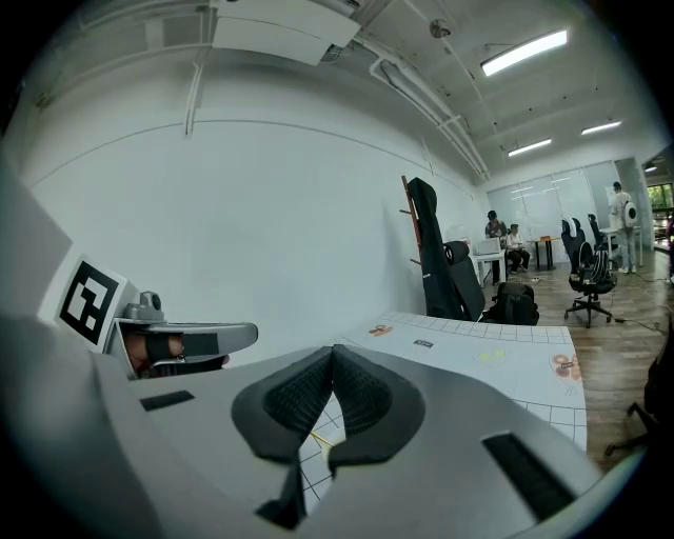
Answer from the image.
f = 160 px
In camera coordinates, the spot at [195, 217] has a depth of 569 mm.
Of the two, the spot at [449, 175] and the spot at [216, 291], the farther is the spot at [449, 175].
The distance from the camera to the spot at [350, 157] is 1084 mm.
Of the spot at [455, 161] and the spot at [457, 344], the one nearer the lens is the spot at [457, 344].
The spot at [282, 242] is at a depth of 776 mm.
